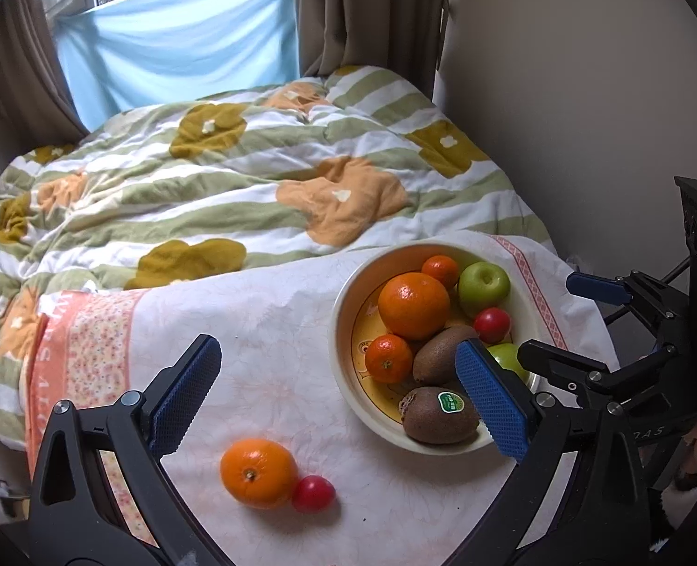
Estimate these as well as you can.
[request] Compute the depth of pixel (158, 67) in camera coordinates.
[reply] About 78.7 cm.
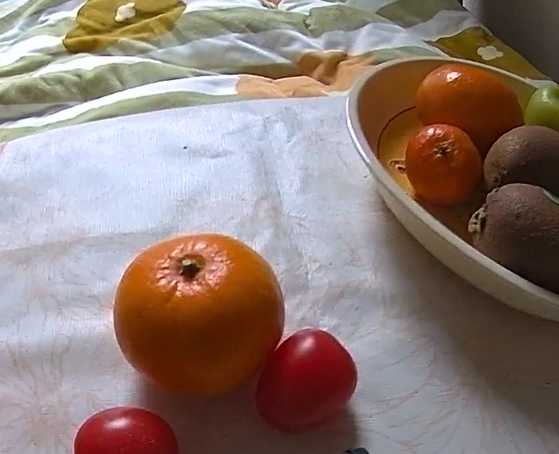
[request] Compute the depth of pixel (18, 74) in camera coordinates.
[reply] About 72.2 cm.
